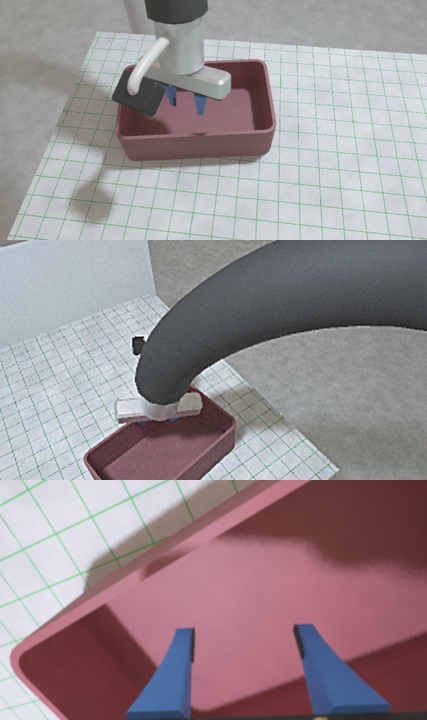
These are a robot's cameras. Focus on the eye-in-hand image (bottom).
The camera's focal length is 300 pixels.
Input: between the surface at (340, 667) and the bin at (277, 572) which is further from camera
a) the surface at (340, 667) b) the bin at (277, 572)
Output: b)
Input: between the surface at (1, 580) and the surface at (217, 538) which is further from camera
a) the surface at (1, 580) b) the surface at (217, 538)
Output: a)
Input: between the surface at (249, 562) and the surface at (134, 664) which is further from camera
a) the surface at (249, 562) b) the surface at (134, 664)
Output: b)
